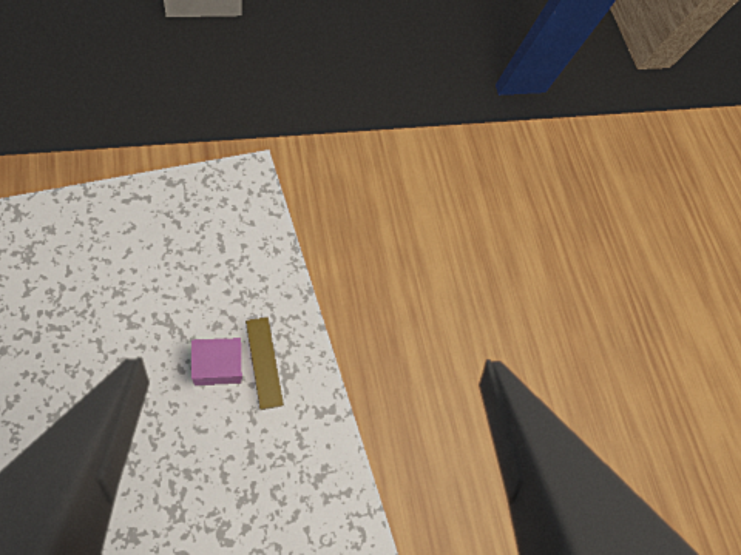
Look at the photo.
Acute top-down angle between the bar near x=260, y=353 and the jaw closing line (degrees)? About 78 degrees.
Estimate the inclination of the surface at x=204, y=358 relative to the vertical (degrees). About 90 degrees.
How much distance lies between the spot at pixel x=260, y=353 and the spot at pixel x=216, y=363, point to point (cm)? About 4 centimetres.
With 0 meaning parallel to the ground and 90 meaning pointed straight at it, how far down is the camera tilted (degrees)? About 66 degrees.
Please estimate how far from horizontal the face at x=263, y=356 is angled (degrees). About 0 degrees.
